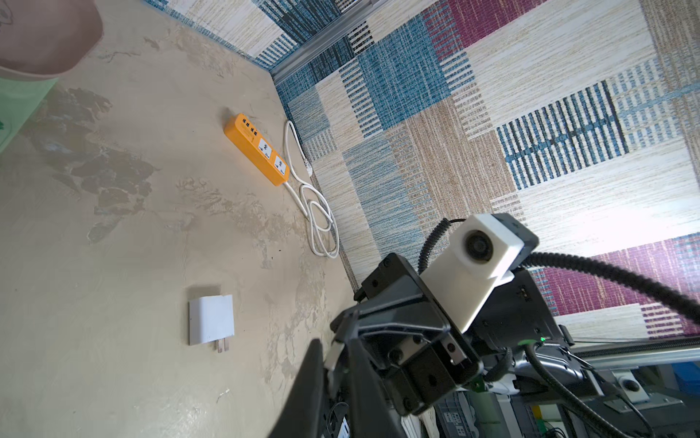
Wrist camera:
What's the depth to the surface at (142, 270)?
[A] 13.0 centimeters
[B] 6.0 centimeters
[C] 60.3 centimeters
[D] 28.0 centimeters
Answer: [D] 28.0 centimeters
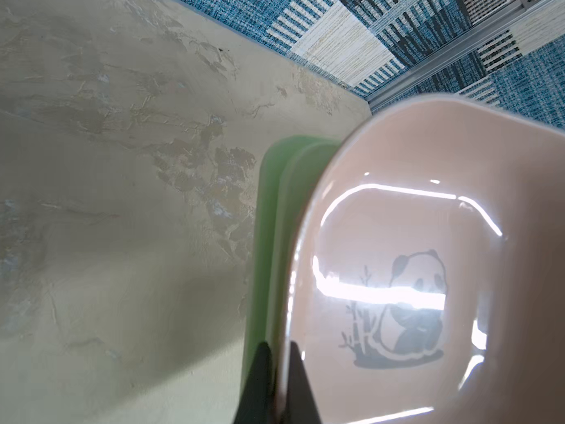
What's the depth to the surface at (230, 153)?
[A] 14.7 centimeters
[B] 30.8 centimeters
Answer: [B] 30.8 centimeters
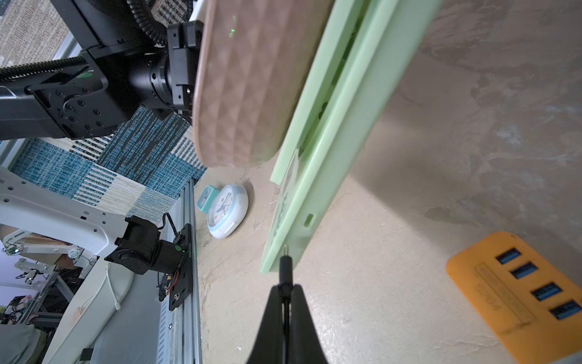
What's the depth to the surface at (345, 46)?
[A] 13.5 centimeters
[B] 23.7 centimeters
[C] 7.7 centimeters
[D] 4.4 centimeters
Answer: [C] 7.7 centimeters
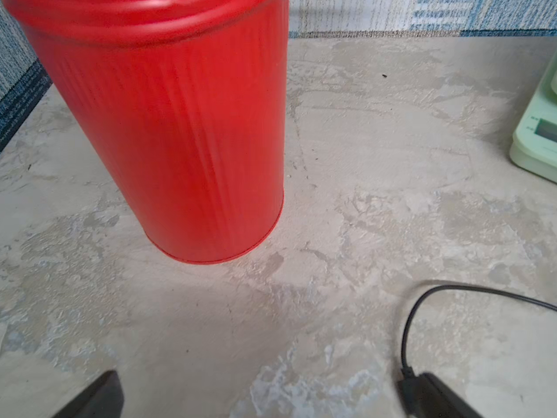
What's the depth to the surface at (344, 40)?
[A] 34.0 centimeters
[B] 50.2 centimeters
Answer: [A] 34.0 centimeters
